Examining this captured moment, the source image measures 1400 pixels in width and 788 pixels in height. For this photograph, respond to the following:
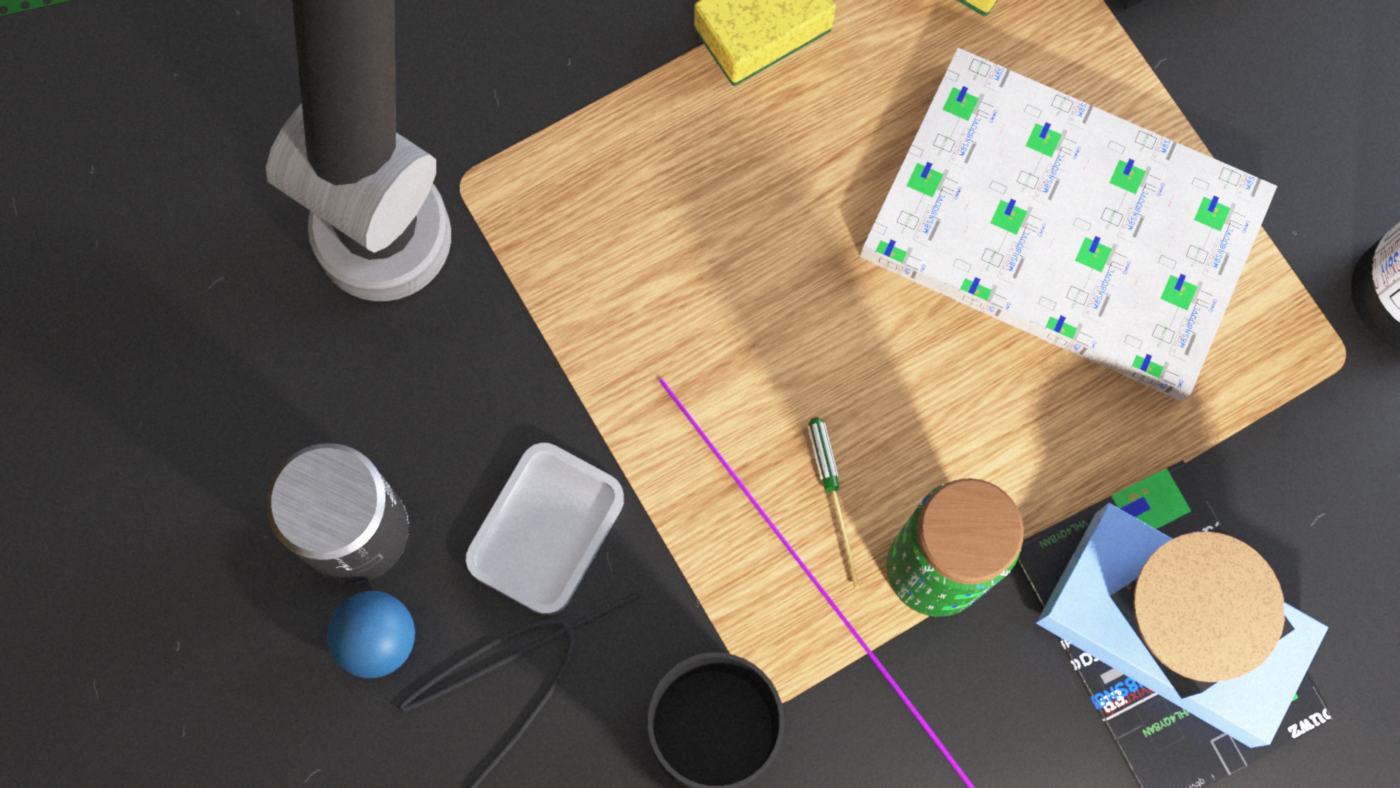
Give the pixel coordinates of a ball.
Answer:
[370, 634]

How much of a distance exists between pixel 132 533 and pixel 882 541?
1.680ft

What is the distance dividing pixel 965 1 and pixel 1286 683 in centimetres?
53.7

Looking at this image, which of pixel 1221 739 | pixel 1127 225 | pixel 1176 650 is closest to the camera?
pixel 1176 650

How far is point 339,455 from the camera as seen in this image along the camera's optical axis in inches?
43.52

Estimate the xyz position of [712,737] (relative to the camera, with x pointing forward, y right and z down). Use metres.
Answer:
(1.169, 0.008, 0.228)

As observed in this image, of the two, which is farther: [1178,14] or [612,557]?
[1178,14]

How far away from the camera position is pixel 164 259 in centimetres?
125.1

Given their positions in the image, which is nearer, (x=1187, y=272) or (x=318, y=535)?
(x=318, y=535)

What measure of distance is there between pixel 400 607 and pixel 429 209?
278mm

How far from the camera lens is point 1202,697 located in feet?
3.718

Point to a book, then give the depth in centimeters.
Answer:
(1070, 224), 124.4 centimeters

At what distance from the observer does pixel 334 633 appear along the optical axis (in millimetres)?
1139

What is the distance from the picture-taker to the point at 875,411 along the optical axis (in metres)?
1.230

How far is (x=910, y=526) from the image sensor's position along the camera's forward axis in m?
1.080

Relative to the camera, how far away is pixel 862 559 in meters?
1.204

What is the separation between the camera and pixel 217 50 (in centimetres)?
129.2

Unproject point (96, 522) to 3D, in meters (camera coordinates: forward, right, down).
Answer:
(1.204, -0.412, 0.088)

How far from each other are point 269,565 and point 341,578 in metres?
0.062
